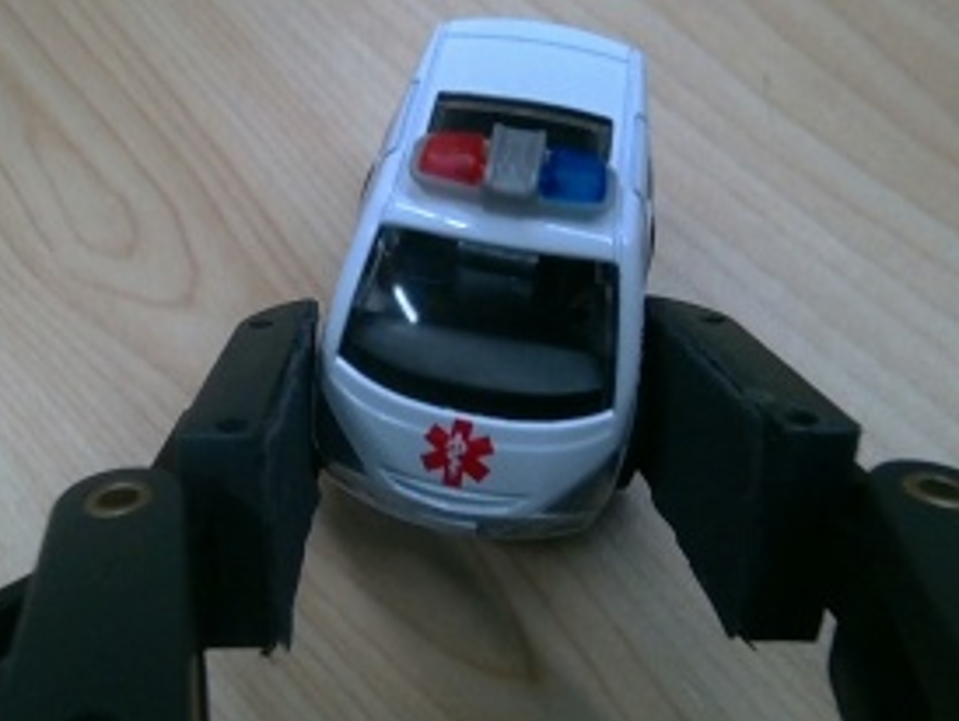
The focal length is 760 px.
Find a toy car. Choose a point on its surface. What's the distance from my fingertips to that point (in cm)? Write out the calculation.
Where the fingertips would meet: pixel (471, 349), depth ≈ 11.2 cm
Toy car: pixel (488, 306), depth ≈ 8.2 cm
Ahead = object depth − fingertip depth = 8.2 − 11.2 = -3.0 cm
Right of the fingertips ≈ -0.1 cm
Down from the fingertips ≈ -0.6 cm
Total distance = √(ahead² + right² + down²) = √((-3.0)² + (-0.1)² + (-0.6)²) = 3.1 cm
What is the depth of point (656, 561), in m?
0.11
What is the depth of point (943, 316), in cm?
12.6
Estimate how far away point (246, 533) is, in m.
0.07
